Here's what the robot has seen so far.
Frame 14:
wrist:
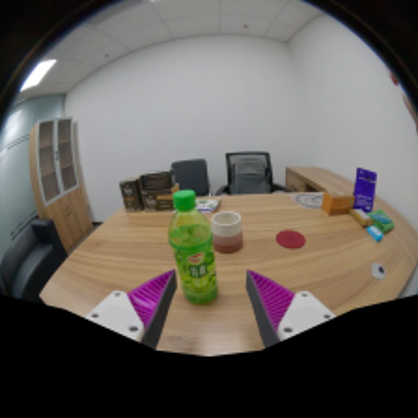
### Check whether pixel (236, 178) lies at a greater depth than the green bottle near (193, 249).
Yes

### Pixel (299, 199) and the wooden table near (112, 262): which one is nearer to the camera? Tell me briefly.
Looks like the wooden table near (112, 262).

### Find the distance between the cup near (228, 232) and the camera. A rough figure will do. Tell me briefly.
35 centimetres from the camera.

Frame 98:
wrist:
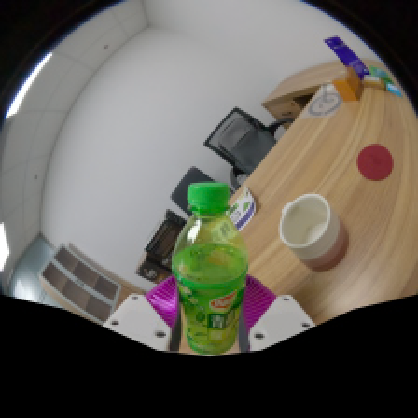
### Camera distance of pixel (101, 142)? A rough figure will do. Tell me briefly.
The camera is 131 centimetres from pixel (101, 142).

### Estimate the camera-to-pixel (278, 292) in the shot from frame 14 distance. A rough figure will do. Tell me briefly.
Approximately 10 centimetres.

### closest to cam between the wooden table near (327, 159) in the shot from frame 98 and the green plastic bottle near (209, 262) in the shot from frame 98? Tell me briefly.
It's the green plastic bottle.

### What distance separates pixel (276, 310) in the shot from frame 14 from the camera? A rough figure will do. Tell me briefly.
The camera is 8 centimetres from pixel (276, 310) in the shot from frame 14.

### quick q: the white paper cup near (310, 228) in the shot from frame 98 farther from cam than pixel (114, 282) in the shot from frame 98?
No

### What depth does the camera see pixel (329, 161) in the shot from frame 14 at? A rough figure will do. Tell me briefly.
Around 117 centimetres.

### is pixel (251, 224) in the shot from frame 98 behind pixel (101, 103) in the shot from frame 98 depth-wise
No

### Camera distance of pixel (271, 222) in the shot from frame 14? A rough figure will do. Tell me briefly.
About 48 centimetres.

